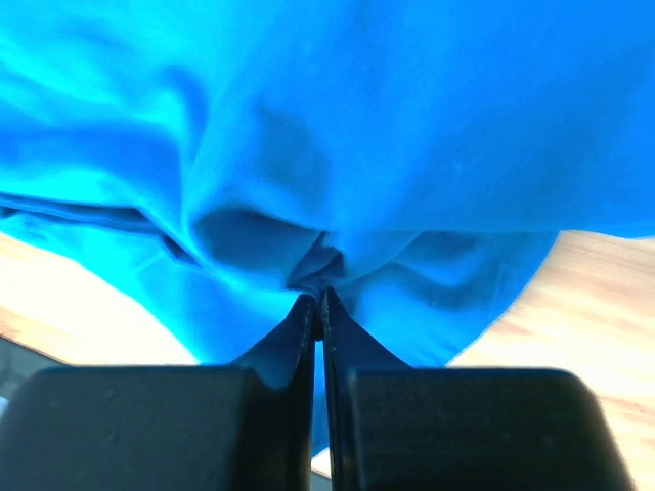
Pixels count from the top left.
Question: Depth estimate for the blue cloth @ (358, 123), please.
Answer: Estimated at 11.1 centimeters.

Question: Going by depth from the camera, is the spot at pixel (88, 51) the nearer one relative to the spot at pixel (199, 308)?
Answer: yes

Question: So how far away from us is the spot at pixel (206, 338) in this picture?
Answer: Looks like 17.9 centimeters.

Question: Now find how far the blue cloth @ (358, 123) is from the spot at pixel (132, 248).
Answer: Estimated: 12.7 centimeters.

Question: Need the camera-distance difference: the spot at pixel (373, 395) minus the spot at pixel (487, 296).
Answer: Around -10.8 centimeters, I think.

